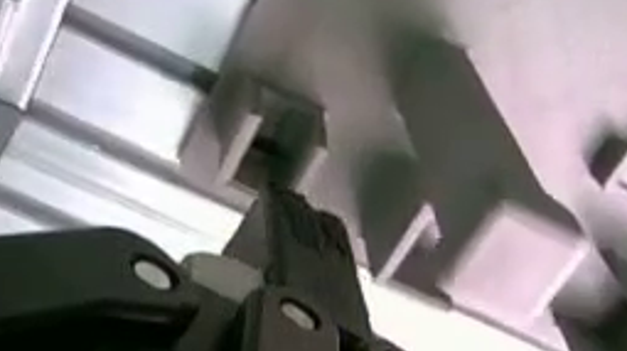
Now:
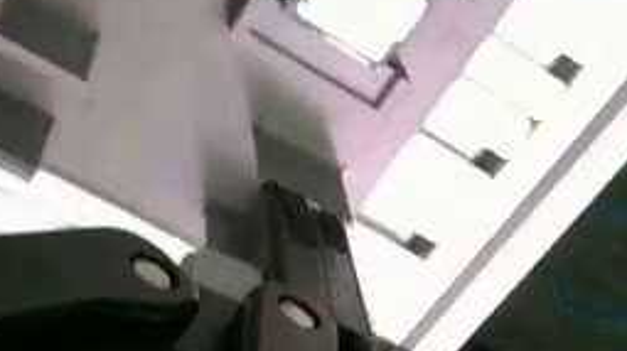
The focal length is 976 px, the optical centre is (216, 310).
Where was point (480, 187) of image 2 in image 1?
out of view
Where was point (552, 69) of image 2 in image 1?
out of view
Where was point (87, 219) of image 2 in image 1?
[448, 332]
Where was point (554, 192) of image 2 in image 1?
out of view
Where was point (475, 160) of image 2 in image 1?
out of view
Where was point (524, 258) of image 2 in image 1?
out of view
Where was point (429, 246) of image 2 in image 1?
out of view
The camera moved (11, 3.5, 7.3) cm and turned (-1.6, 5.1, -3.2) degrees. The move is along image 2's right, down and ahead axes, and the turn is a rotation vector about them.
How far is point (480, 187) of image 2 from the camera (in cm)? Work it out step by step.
Match in image 1: out of view, so can't triangulate
Estimated depth ≈ 34.9 cm
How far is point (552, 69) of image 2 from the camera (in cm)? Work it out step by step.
Match in image 1: out of view, so can't triangulate
Estimated depth ≈ 32.8 cm
